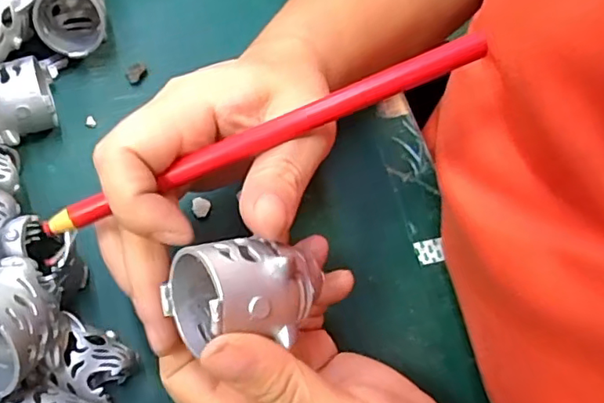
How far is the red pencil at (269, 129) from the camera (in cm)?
19.4
